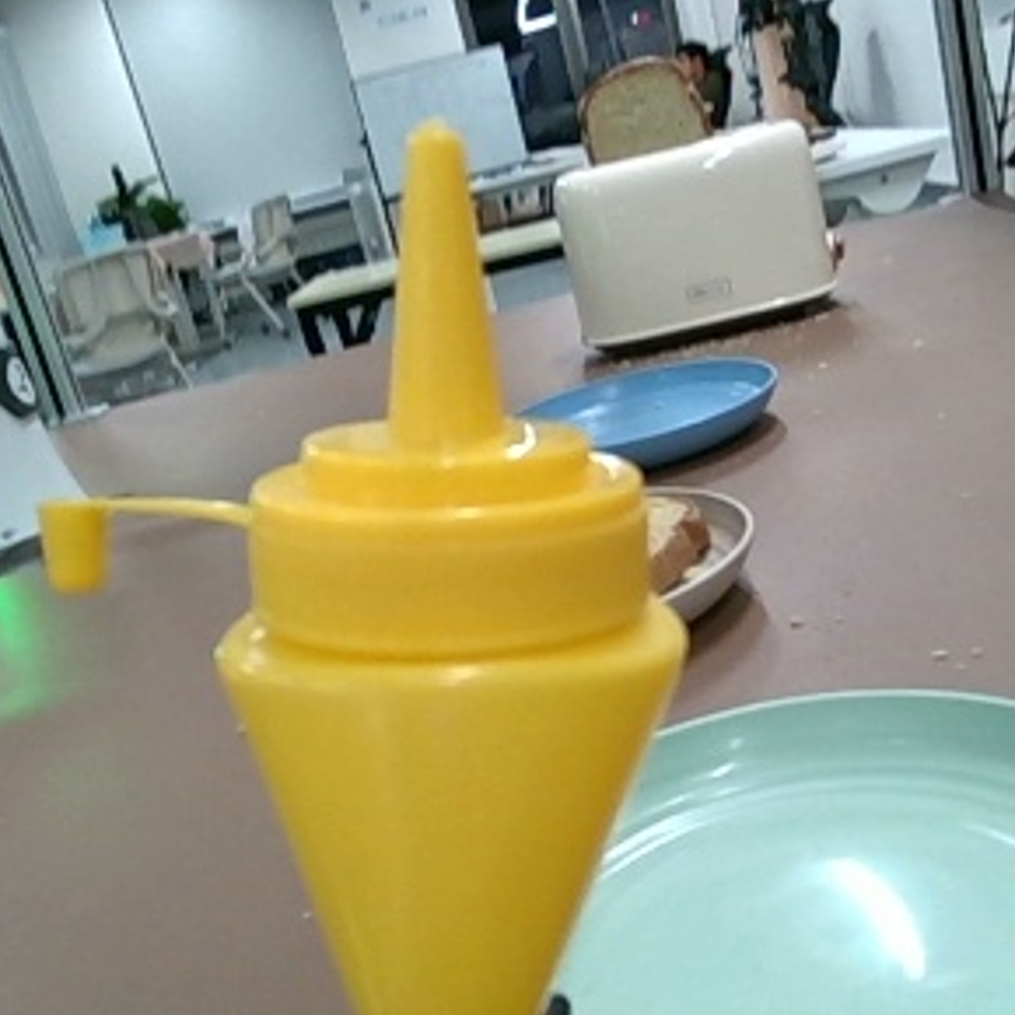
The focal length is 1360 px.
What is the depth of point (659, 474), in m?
0.82
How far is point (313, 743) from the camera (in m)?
0.11
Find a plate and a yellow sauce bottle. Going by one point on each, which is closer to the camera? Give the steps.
Plate: pixel (890, 929), depth ~ 34.3 cm
Yellow sauce bottle: pixel (453, 656), depth ~ 11.3 cm
Compare the depths: 11.3 < 34.3
Answer: yellow sauce bottle
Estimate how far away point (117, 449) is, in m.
1.36
